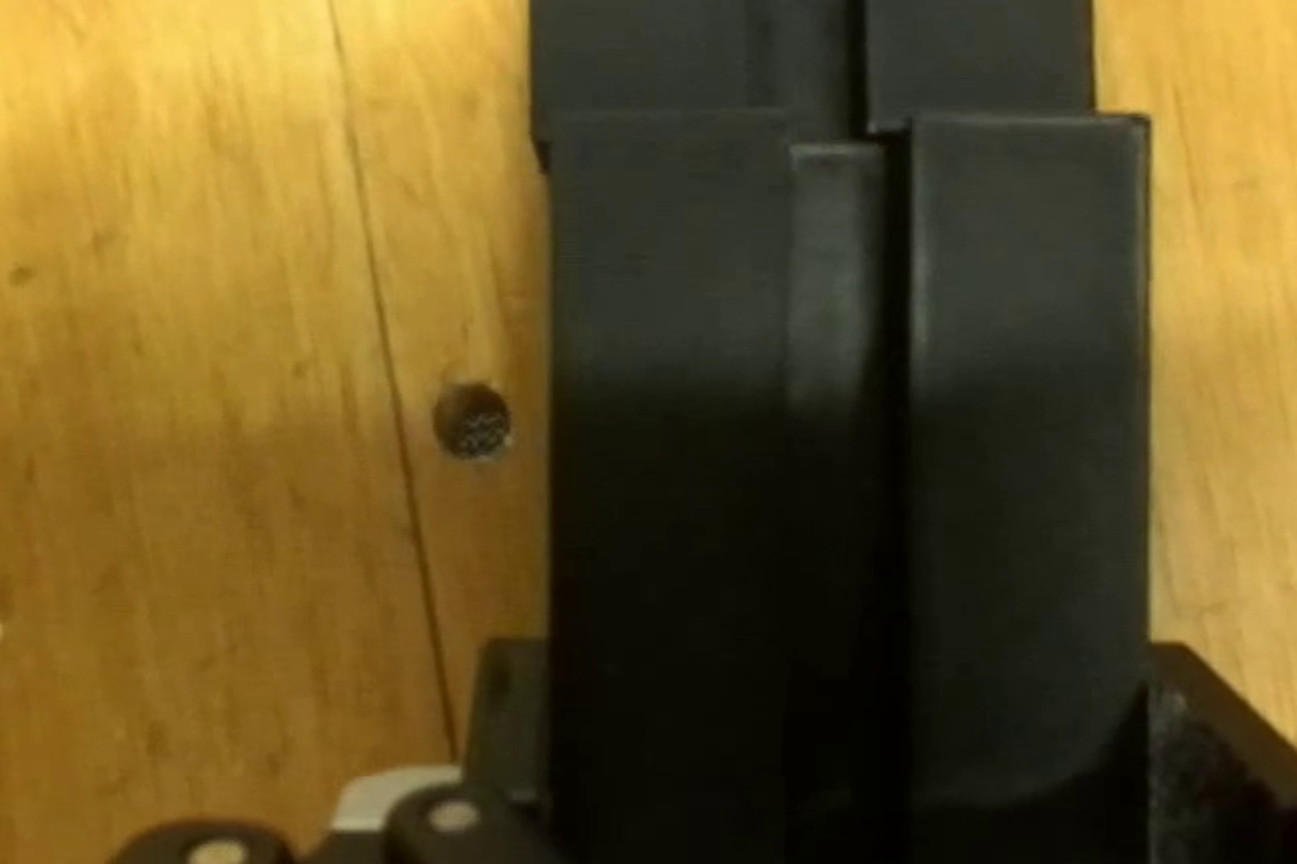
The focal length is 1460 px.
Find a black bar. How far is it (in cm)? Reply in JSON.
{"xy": [1026, 352], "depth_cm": 15.3}
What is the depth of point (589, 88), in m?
0.172
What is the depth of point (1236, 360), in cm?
17.6
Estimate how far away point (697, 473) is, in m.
0.152
